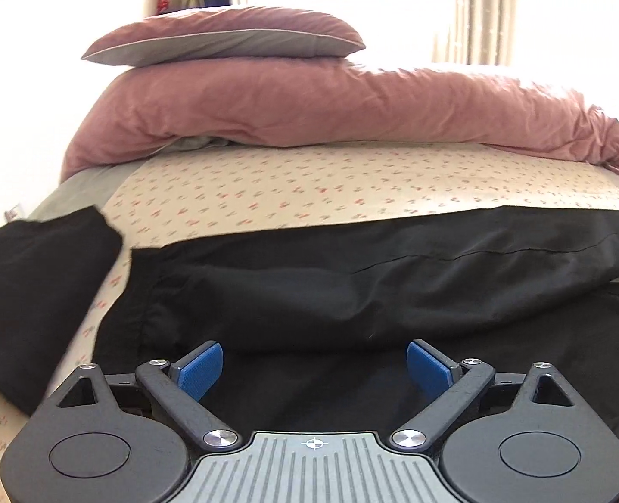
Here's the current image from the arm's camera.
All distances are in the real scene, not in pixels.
[request] distance between the spot at (419, 35) and the spot at (58, 289)? Reply in plain English.
[reply] The actual distance between the spot at (419, 35) and the spot at (58, 289) is close to 244.4 cm.
[request] Estimate, in the real 3D scene, the distance from the spot at (257, 105) to the spot at (58, 336). Reply in plain English.
[reply] Taking depth into account, the spot at (257, 105) and the spot at (58, 336) are 50.1 cm apart.
[request] So how far away from us is the spot at (155, 328) in this picture? Reply in plain English.
[reply] The camera's distance to the spot at (155, 328) comes out to 26.1 cm.
[request] Need depth of the spot at (257, 105) from the camera. Reply in plain English.
[reply] Seen from the camera, the spot at (257, 105) lies at a depth of 55.5 cm.
[request] i need the depth for the spot at (58, 336)
Reply in plain English.
[reply] The spot at (58, 336) has a depth from the camera of 23.7 cm.
